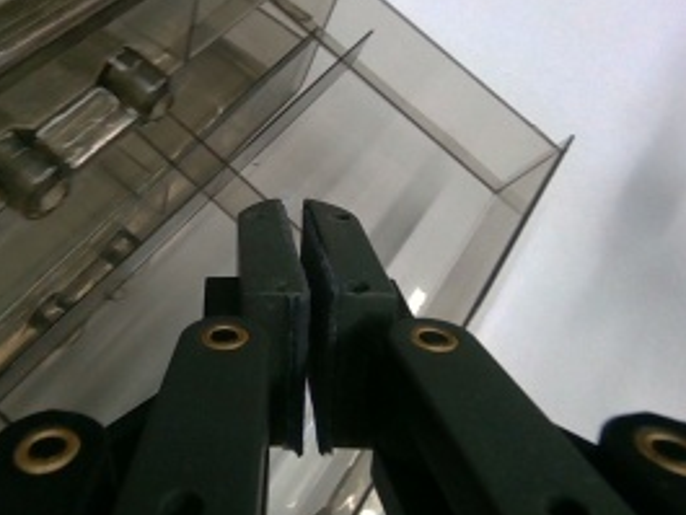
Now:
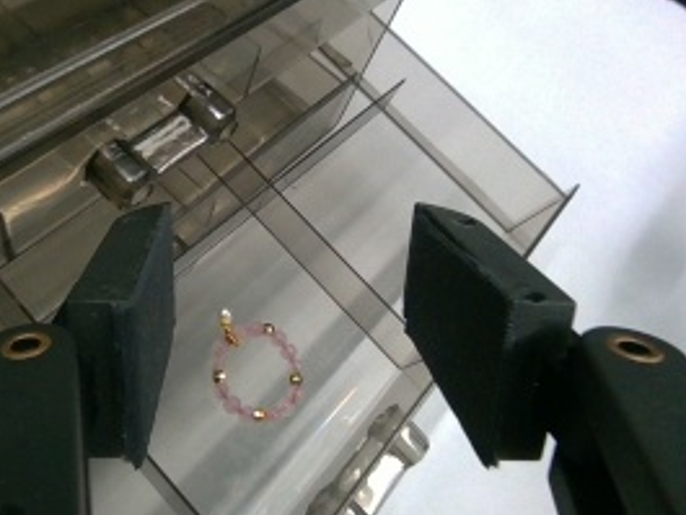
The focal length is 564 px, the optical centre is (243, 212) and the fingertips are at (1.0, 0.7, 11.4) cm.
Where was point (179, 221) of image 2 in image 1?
[131, 212]
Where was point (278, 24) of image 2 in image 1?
out of view
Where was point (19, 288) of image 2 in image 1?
out of view
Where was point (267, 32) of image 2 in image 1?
out of view
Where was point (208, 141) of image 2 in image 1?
[137, 121]
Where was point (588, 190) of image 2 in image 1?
[575, 137]
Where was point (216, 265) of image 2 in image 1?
[173, 259]
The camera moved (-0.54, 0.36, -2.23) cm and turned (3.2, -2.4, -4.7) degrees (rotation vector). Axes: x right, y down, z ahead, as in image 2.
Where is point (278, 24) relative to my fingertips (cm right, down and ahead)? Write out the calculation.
Match in image 1: out of view, so can't triangulate
Depth by eye ≈ 13.1 cm
Right of the camera = (x - centre x) · depth / focal length = (278 - 243) · 13.1 / 564 = 0.8 cm
Down from the camera = (y - centre y) · depth / focal length = (24 - 212) · 13.1 / 564 = -4.4 cm
Offset = (right, down, depth) - fingertips = (0.8, -4.4, 13.1) - (1.0, 0.7, 11.4) = (-0.2, -5.1, 1.7) cm
Is that point where the fingertips would close? no
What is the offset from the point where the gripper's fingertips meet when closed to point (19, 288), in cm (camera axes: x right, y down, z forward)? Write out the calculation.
Match in image 1: out of view, so can't triangulate
Depth by eye ≈ 12.4 cm
Right of the camera = (x - centre x) · depth / focal length = (19 - 243) · 12.4 / 564 = -4.9 cm
Down from the camera = (y - centre y) · depth / focal length = (288 - 212) · 12.4 / 564 = 1.7 cm
Offset = (right, down, depth) - fingertips = (-4.9, 1.7, 12.4) - (1.0, 0.7, 11.4) = (-5.9, 1.0, 1.0) cm
Is that point where the fingertips would close? no
